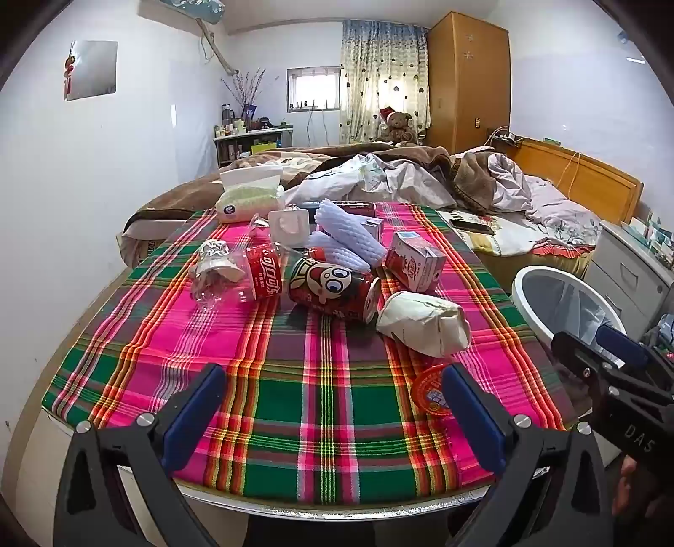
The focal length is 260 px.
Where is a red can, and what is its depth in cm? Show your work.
Location: (333, 289)
Endpoints: (327, 314), (341, 266)
Span in pixels = √((341 − 327)² + (314 − 266)²) = 50 px
Actual span ≈ 4.9 cm
Distance = focal length × actual span ÷ span in pixels = 260 × 4.9 ÷ 50 = 25.5 cm
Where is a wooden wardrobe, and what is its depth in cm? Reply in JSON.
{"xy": [485, 107], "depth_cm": 144.7}
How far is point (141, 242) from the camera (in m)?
0.68
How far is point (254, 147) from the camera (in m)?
2.17
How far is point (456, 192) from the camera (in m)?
0.90
